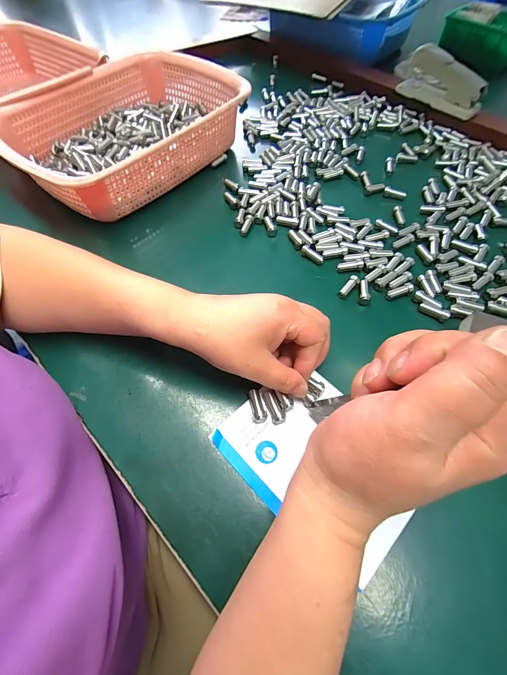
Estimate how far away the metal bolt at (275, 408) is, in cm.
25.1
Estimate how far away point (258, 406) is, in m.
0.25
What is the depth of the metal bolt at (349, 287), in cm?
31.4
